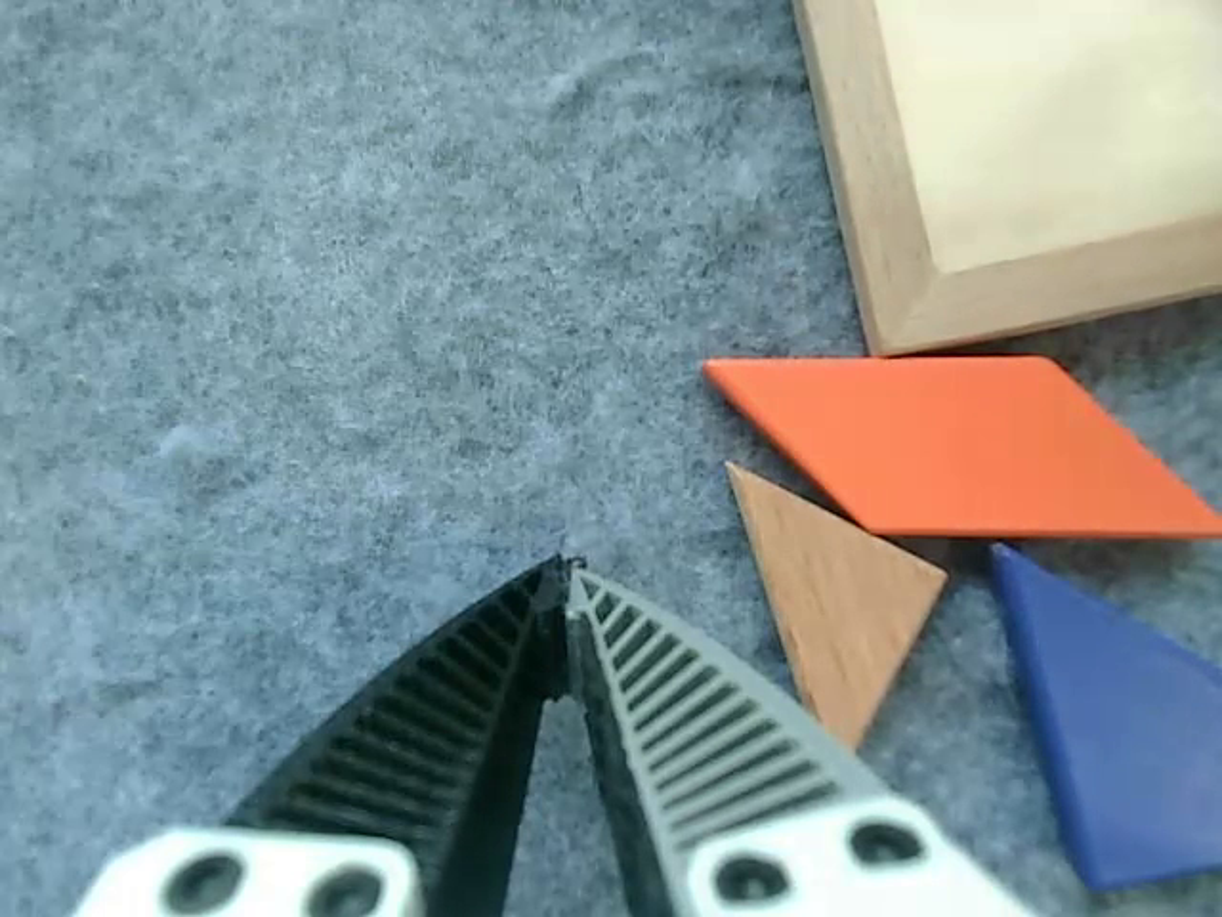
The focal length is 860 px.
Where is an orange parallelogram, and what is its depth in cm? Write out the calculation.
Location: (982, 447)
Opposite edges: (963, 358), (963, 535)
Apparent size = 535 - 358 = 177 px
Actual size ≈ 2.5 cm
Depth = focal length * actual size / apparent size = 860 * 2.5 / 177 = 12.1 cm
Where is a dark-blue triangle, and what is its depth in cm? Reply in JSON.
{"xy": [1127, 707], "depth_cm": 11.4}
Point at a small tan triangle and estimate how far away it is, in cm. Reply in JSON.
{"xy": [850, 597], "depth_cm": 12.0}
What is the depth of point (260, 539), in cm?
14.0
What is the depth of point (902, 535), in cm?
12.0
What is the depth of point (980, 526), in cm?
11.9
